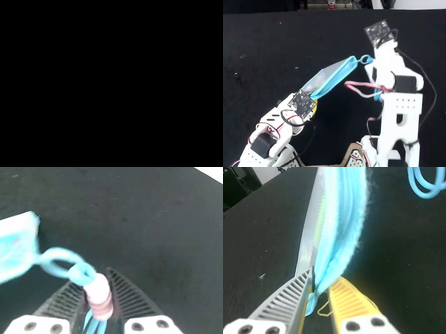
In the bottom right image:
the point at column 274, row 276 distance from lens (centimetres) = 29.5
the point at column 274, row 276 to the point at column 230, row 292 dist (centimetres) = 8.7
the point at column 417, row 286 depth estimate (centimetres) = 23.1
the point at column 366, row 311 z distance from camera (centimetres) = 8.5
